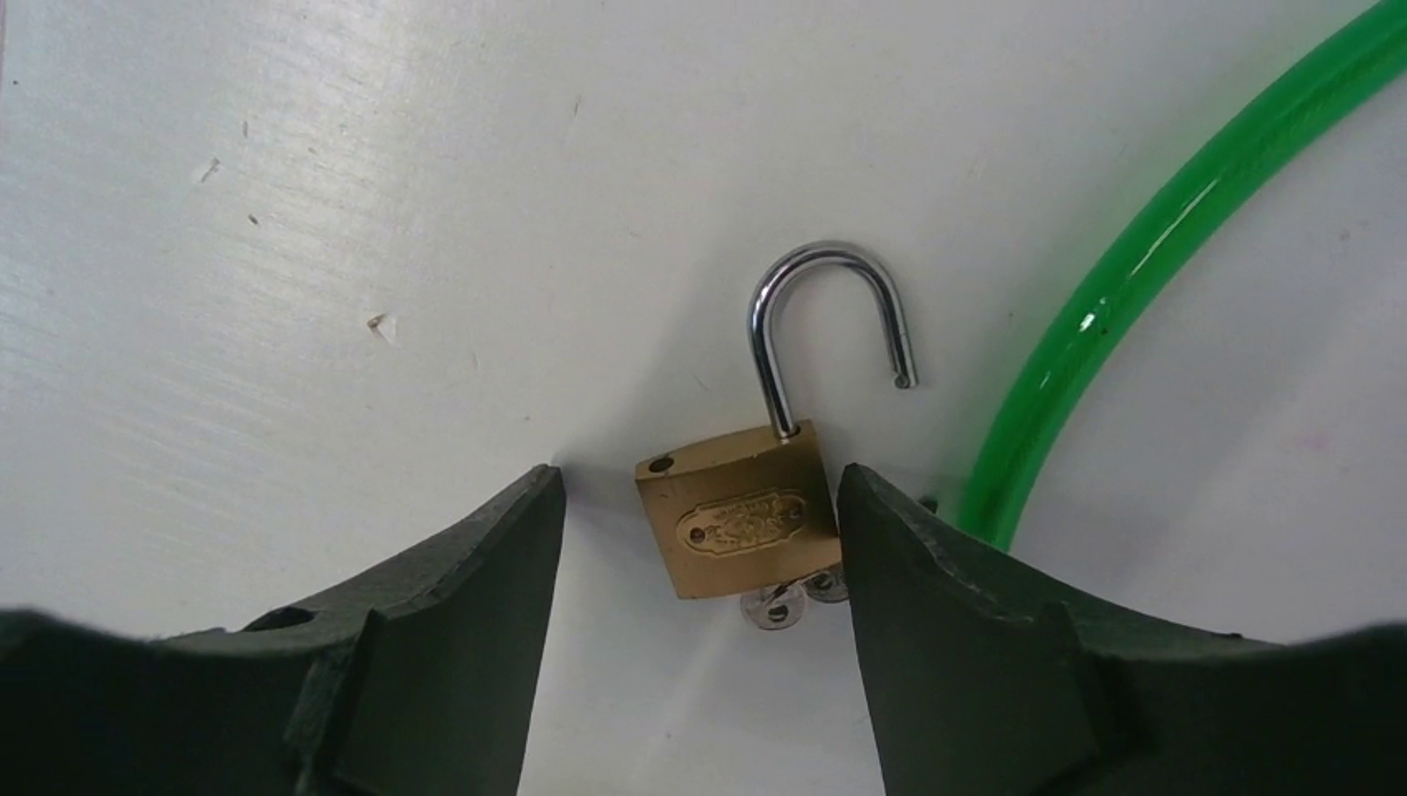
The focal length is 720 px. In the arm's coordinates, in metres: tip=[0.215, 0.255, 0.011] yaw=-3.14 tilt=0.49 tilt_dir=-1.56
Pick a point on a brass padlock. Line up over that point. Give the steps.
Brass padlock: pixel (735, 490)
Going straight down, the gripper lands at: (701, 479)
Error right in the image ≈ 0.007 m
Error up in the image ≈ 0.001 m
Image right, in the arm's axes = (cos(yaw), sin(yaw)) = (cos(-3.14), sin(-3.14)) = (-1.000, -0.002)
Image up, in the arm's axes = (-sin(yaw), cos(yaw)) = (0.002, -1.000)
Move = error right × image right + error up × image up = 0.007 × (-1.000, -0.002) + 0.001 × (0.002, -1.000) = (-0.007, -0.001) m
New position = tip + move = (0.215, 0.255) + (-0.007, -0.001) = (0.208, 0.254) m
Length of the move = √((-0.007)² + (-0.001)²) = 0.007 m
Lined up already (within 0.02 m)? 0.007 < 0.02, so yes
